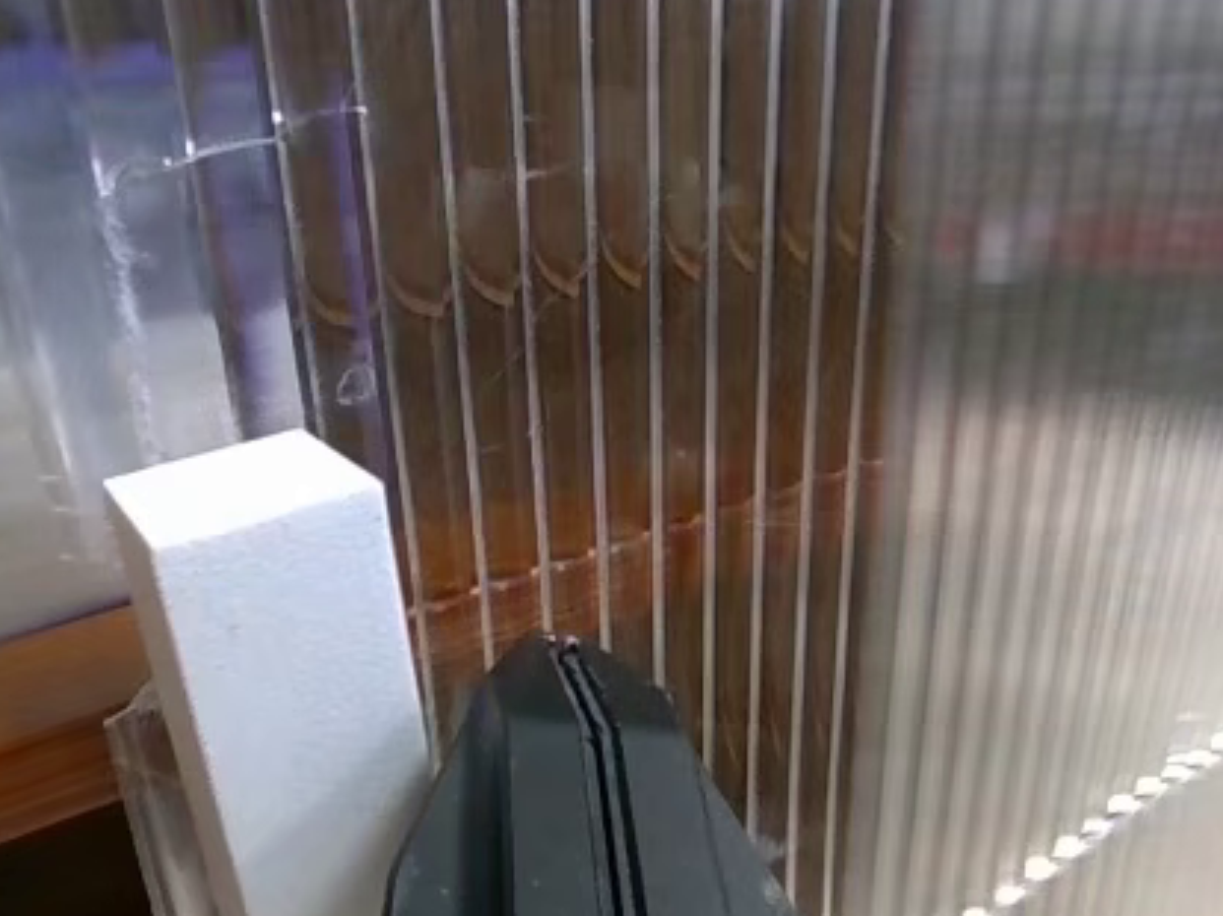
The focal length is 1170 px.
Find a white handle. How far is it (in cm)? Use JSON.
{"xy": [261, 719], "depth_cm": 8.4}
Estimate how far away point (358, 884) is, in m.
0.092
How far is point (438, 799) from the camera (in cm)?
8.4
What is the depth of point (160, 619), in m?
0.083
